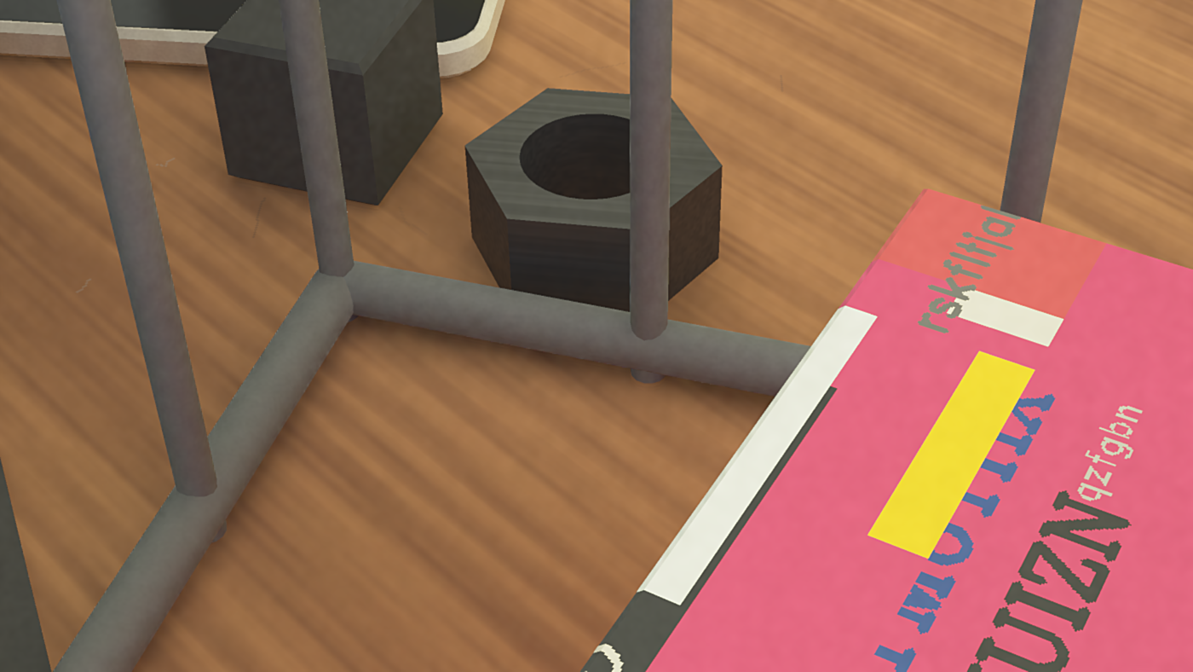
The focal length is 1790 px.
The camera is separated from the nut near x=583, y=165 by 322 mm.
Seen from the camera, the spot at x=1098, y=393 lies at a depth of 182 mm.
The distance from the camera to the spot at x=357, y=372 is 295 mm.
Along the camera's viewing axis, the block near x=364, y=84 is 310 mm out.
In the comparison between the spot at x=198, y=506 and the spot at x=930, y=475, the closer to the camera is the spot at x=930, y=475.
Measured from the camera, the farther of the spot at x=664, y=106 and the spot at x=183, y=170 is the spot at x=183, y=170.
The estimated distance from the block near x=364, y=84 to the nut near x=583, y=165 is 42 mm.
